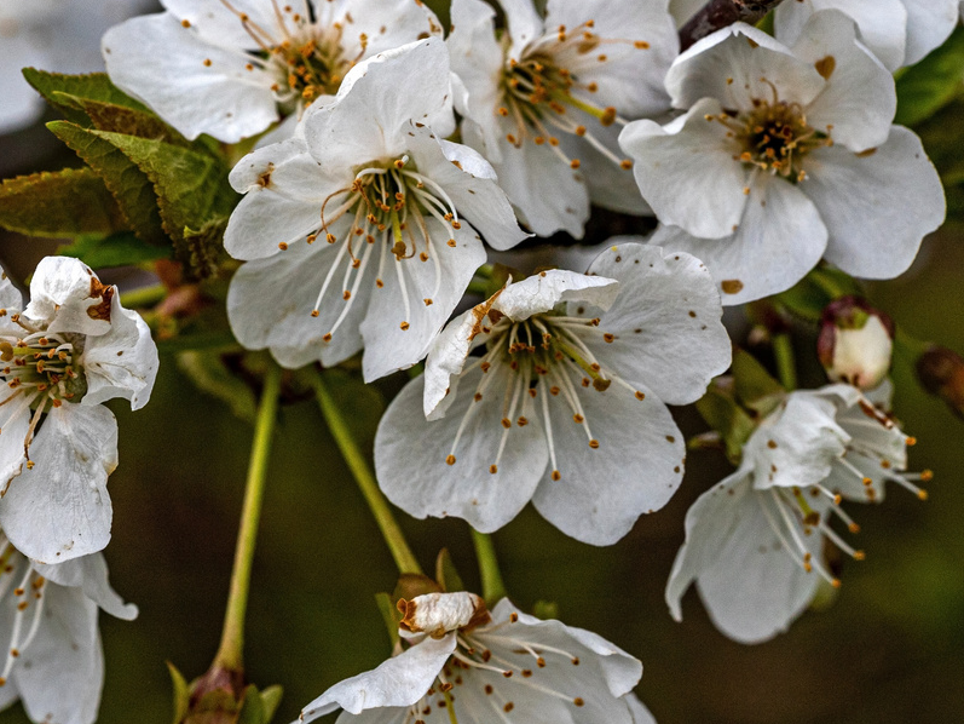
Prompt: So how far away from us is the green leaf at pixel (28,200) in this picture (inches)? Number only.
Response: 5.5

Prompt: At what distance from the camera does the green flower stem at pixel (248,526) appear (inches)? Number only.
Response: 5.6

